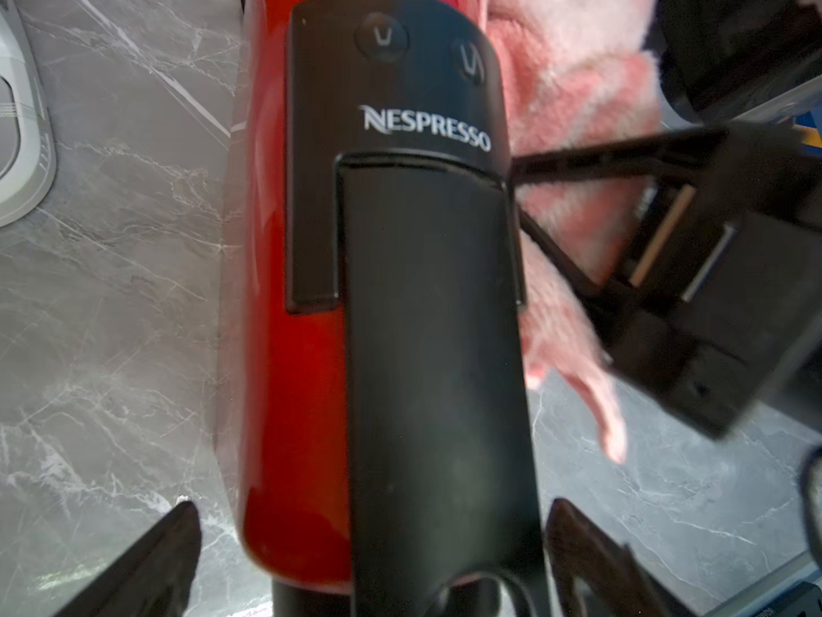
- what's the forward distance to the pink cloth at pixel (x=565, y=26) from the fingertips along the approach axis
I need it in millimetres.
- Looks like 90 millimeters.
- How far laterally do the gripper fingers have to travel to be aligned with the pink cloth (millimetres)?
- Close to 63 millimeters to the right.
- Gripper-to-red coffee machine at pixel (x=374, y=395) alignment offset, please. I need it in millimetres.
- 0 millimeters to the left and 39 millimeters up to line up with the red coffee machine.
- how far is the pink cloth off the gripper line vertically in the hand cam
I need it in millimetres.
- Target offset 110 millimeters up.
- Give the depth of the red coffee machine relative to the camera. I need it in millimetres.
- That's 76 millimeters.
